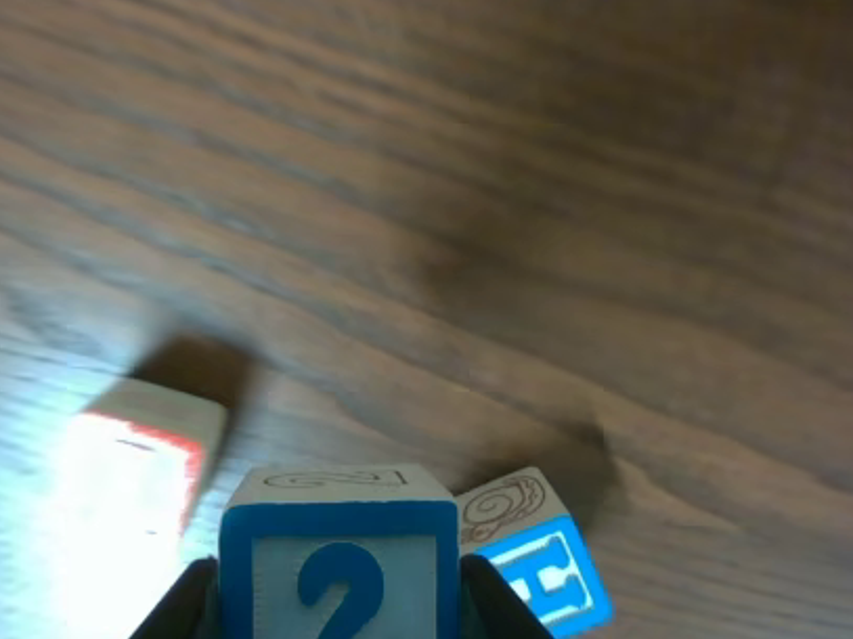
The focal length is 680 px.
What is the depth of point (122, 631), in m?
0.200
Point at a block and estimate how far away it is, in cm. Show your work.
Location: (338, 533)
Edges: (223, 601), (457, 601)
Size in pixels = 457 − 223 = 234 px
Real size ≈ 2.8 cm
Depth = focal length × real size / size in pixels = 680 × 2.8 / 234 = 8.1 cm
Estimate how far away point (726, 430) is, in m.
0.181
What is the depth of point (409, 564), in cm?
8.1
